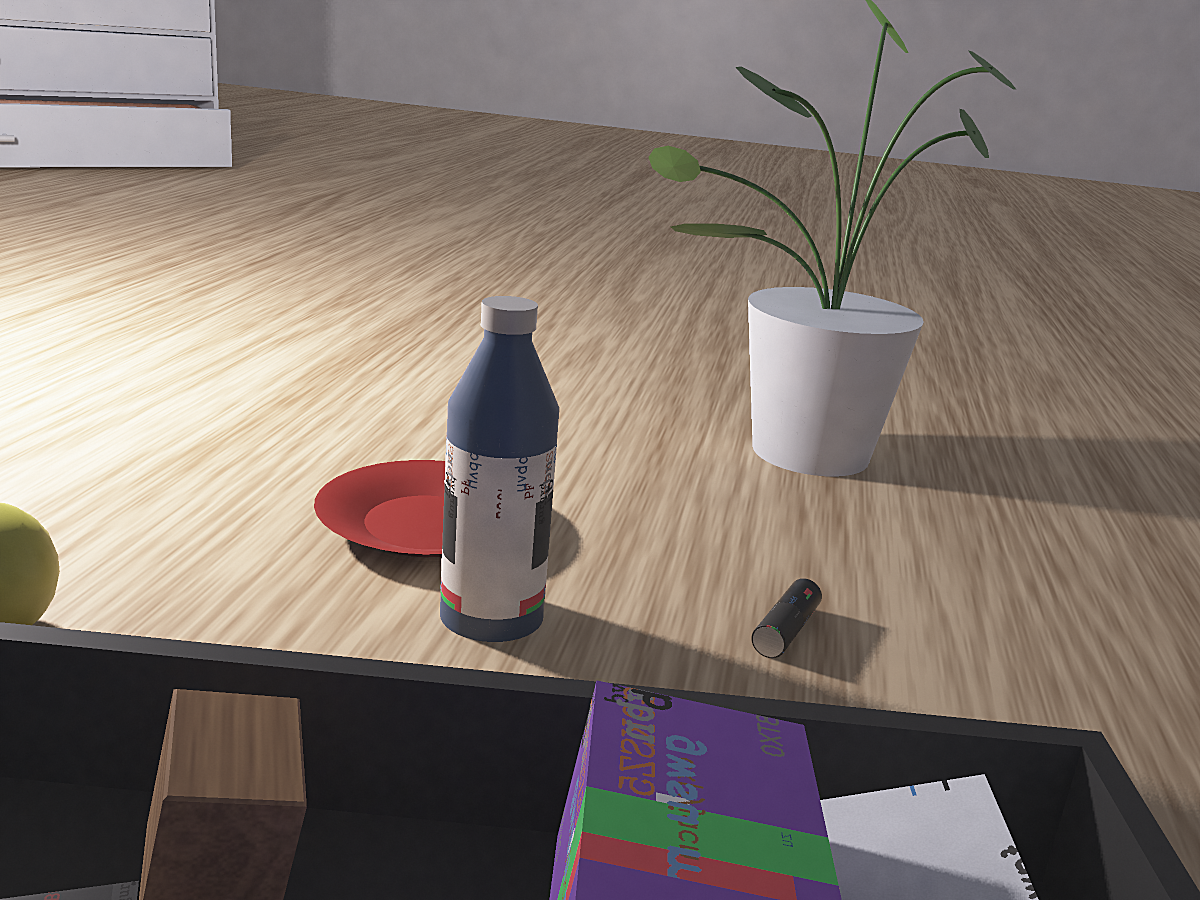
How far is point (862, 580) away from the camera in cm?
75.1

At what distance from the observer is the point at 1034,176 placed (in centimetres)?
308.8

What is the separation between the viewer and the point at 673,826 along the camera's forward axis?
1.077 ft

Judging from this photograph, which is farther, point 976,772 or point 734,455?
point 734,455

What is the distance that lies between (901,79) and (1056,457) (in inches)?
94.78

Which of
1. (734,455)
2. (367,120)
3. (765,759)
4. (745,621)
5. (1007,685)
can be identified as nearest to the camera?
(765,759)

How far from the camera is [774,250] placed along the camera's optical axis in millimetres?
1787

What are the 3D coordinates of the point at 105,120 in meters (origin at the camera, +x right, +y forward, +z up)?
(-0.832, 1.881, 0.554)

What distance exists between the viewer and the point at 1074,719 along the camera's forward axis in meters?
0.619

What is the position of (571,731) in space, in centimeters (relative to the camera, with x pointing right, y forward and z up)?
(-1.2, 47.4, -11.9)

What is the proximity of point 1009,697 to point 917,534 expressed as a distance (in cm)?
20.9

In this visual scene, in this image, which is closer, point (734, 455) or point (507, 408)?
point (507, 408)

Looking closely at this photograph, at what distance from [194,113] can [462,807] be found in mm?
1765

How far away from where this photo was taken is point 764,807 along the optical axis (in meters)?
0.346

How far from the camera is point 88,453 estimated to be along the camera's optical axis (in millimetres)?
833

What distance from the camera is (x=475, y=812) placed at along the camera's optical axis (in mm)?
492

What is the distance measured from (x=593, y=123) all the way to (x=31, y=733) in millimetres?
3073
